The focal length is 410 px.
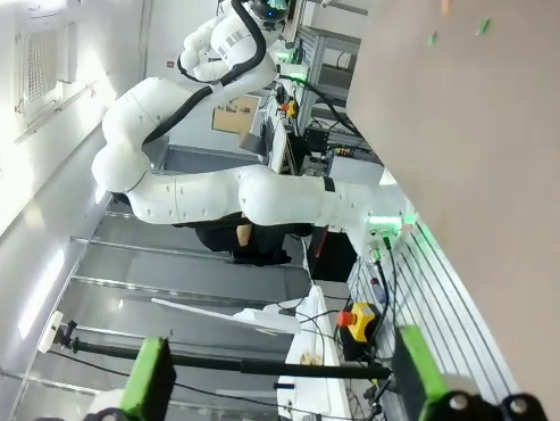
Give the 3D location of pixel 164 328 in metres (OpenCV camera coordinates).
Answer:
(-0.999, 1.015, 3.327)

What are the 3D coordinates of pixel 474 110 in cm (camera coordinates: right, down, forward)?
(25.9, -13.3, 49.1)

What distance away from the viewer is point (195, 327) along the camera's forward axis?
3.437m

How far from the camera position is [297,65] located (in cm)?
245.8

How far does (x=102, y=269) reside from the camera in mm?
3719

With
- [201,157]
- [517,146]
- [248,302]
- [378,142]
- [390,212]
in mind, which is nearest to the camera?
[517,146]

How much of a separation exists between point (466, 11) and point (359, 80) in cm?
46.6

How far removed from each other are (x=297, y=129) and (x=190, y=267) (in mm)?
2224

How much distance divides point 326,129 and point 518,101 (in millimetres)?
2063

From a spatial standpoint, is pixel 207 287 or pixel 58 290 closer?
pixel 58 290

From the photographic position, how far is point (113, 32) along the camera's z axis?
4139 mm

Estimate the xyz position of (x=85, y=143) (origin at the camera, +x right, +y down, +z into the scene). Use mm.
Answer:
(-2025, -713, 3902)

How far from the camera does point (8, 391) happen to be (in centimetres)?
227.2

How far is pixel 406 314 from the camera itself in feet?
2.853

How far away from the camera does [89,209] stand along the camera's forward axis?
4205 millimetres

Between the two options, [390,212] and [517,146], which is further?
[390,212]

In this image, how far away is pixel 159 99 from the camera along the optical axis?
2.864 feet

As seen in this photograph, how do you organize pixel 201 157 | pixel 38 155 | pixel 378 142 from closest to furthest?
pixel 378 142
pixel 38 155
pixel 201 157

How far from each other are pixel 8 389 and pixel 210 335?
5.815 feet

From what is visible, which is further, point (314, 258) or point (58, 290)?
point (58, 290)

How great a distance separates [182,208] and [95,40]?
145.51 inches

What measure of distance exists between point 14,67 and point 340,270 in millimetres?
2542

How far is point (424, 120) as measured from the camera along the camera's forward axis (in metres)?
0.626
